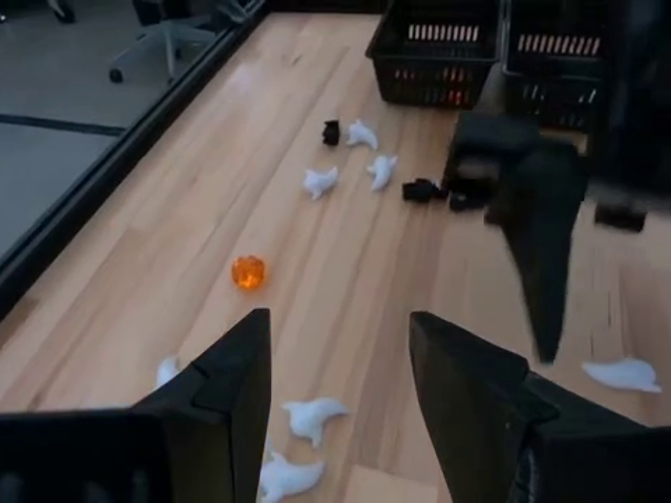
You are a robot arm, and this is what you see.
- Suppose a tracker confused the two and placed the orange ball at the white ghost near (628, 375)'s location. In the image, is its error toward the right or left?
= right
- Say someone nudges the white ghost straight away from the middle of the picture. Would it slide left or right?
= right
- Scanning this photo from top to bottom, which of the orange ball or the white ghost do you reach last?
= the white ghost
